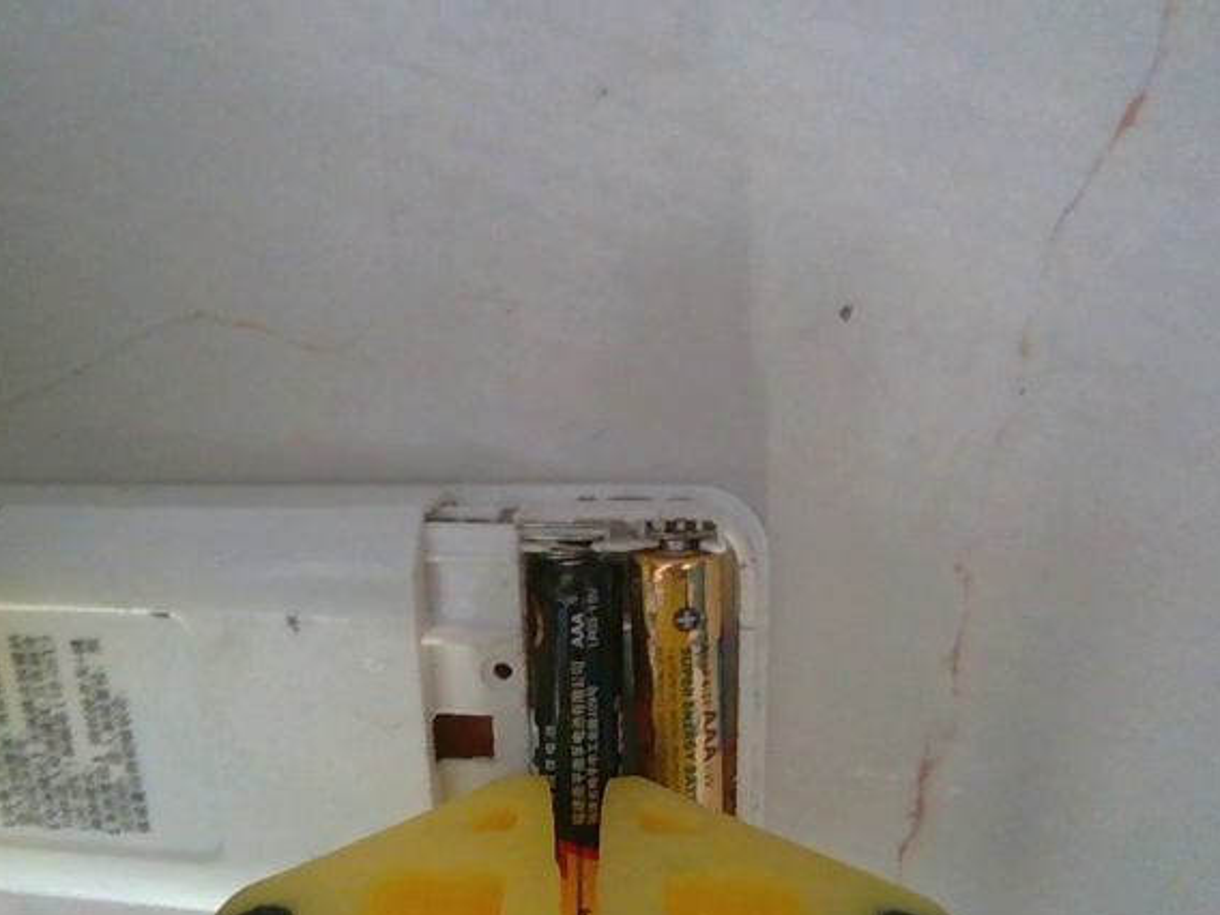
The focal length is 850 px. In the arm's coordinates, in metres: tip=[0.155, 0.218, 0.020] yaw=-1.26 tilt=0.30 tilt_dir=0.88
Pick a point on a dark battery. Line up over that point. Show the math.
Dark battery: pixel (576, 645)
Spot straight below the gripper: (598, 766)
Error right in the image ≈ -0.001 m
Error up in the image ≈ 0.021 m
Image right, in the arm's axes = (cos(yaw), sin(yaw)) = (cos(-1.26), sin(-1.26)) = (0.306, -0.952)
Image up, in the arm's axes = (-sin(yaw), cos(yaw)) = (0.952, 0.306)
Move = error right × image right + error up × image up = -0.001 × (0.306, -0.952) + 0.021 × (0.952, 0.306) = (0.020, 0.007) m
Target = tip + move = (0.155, 0.218) + (0.020, 0.007) = (0.175, 0.225) m
Distance to move = √(0.020² + 0.007²) = 0.021 m
Already lined up (within 0.02 m)? 0.021 ≥ 0.02, so no
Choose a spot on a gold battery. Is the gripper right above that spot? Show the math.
Gold battery: pixel (684, 677)
Spot straight below the gripper: (598, 766)
Error right in the image ≈ 0.011 m
Error up in the image ≈ 0.018 m
Image right, in the arm's axes = (cos(yaw), sin(yaw)) = (cos(-1.26), sin(-1.26)) = (0.306, -0.952)
Image up, in the arm's axes = (-sin(yaw), cos(yaw)) = (0.952, 0.306)
Move = error right × image right + error up × image up = 0.011 × (0.306, -0.952) + 0.018 × (0.952, 0.306) = (0.021, -0.005) m
Target = tip + move = (0.155, 0.218) + (0.021, -0.005) = (0.176, 0.213) m
Distance to move = √(0.021² + (-0.005)²) = 0.022 m
Lined up (within 0.02 m)? 0.022 ≥ 0.02, so no
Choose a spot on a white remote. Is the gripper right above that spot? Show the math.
White remote: pixel (211, 688)
Spot straight below the gripper: (598, 766)
Error right in the image ≈ -0.040 m
Error up in the image ≈ 0.015 m
Image right, in the arm's axes = (cos(yaw), sin(yaw)) = (cos(-1.26), sin(-1.26)) = (0.306, -0.952)
Image up, in the arm's axes = (-sin(yaw), cos(yaw)) = (0.952, 0.306)
Move = error right × image right + error up × image up = -0.040 × (0.306, -0.952) + 0.015 × (0.952, 0.306) = (0.002, 0.043) m
Target = tip + move = (0.155, 0.218) + (0.002, 0.043) = (0.157, 0.261) m
Distance to move = √(0.002² + 0.043²) = 0.043 m
Lined up (within 0.02 m)? 0.043 ≥ 0.02, so no
